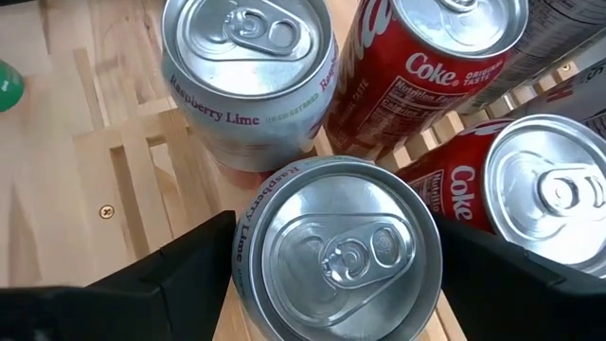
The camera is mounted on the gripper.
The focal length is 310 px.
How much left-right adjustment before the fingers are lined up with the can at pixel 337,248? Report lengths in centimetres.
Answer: That's 0.3 cm to the left.
